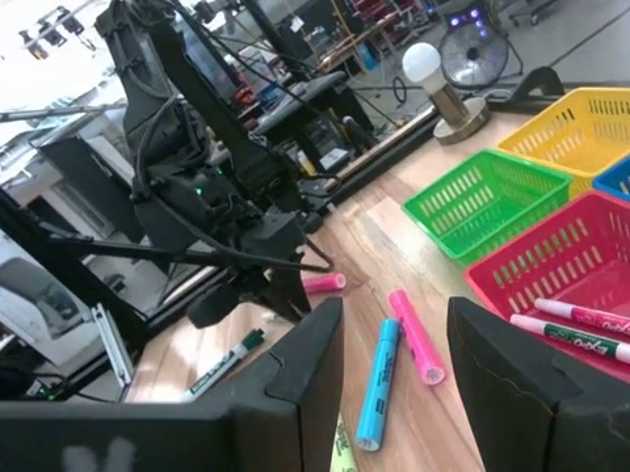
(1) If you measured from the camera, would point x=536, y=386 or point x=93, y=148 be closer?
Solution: point x=536, y=386
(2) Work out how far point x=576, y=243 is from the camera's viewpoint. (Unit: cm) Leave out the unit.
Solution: 29.5
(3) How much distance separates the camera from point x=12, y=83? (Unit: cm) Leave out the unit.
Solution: 390.7
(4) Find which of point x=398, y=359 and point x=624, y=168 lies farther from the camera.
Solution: point x=398, y=359
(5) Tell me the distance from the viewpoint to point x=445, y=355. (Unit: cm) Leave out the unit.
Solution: 32.7
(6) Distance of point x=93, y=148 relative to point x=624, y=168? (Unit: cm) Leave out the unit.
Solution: 437.4
